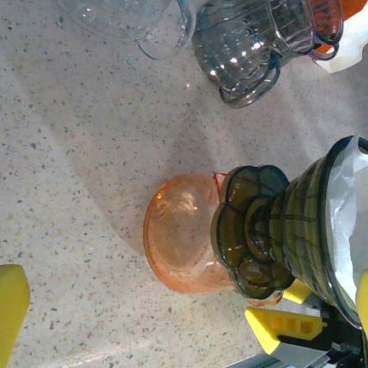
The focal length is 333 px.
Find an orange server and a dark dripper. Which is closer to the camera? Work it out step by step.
Orange server: pixel (182, 233), depth ~ 30.4 cm
Dark dripper: pixel (289, 228), depth ~ 18.3 cm
Comparison: 18.3 < 30.4
Answer: dark dripper
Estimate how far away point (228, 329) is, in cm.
32.5
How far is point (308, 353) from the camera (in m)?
0.26
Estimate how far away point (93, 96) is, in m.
0.27
